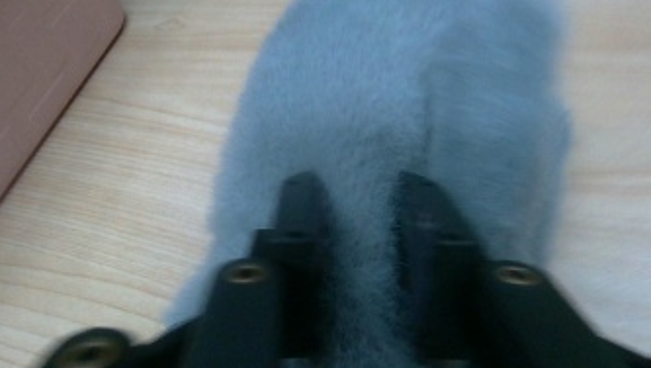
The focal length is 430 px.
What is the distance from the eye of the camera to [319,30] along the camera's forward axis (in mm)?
136

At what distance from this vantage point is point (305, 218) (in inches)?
3.30

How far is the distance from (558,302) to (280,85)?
9.5 cm

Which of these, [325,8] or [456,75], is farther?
[325,8]

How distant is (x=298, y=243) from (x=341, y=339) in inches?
1.00

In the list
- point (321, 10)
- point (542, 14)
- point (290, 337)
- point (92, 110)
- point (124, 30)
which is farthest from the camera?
point (124, 30)

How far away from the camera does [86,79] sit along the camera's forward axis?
0.243 m

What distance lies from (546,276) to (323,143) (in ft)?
0.200

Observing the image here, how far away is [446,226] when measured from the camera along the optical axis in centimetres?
7.9

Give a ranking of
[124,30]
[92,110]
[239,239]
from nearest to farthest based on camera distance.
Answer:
[239,239], [92,110], [124,30]

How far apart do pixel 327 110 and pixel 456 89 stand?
37 millimetres

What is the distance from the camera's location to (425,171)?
0.337ft

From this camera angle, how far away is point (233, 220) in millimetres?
126

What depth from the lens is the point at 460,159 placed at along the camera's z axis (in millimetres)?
110

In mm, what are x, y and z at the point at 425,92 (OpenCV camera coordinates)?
(26, -24, 112)

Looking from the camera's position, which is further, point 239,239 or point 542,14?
point 542,14

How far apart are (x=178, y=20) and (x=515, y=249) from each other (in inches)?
9.29

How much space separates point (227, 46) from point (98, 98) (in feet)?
0.254

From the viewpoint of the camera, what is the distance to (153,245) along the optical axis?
0.578 feet

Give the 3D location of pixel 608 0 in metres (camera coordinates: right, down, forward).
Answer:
(0.137, -0.088, 0.208)

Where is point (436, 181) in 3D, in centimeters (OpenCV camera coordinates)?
(2.6, -0.1, 10.1)

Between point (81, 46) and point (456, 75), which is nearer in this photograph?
point (456, 75)

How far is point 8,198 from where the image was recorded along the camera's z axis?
0.665ft
